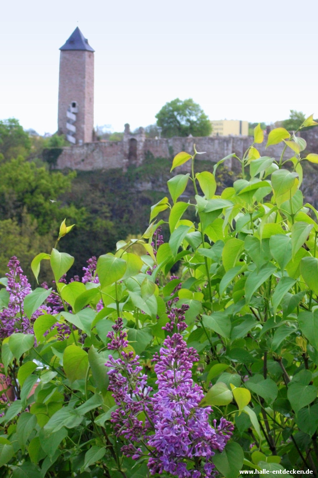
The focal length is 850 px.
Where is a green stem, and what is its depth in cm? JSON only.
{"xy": [202, 230], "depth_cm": 147.0}
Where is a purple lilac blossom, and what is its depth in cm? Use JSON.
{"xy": [156, 246], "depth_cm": 152.4}
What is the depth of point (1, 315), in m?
1.494
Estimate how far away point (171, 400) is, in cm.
142.9
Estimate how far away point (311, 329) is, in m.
1.440
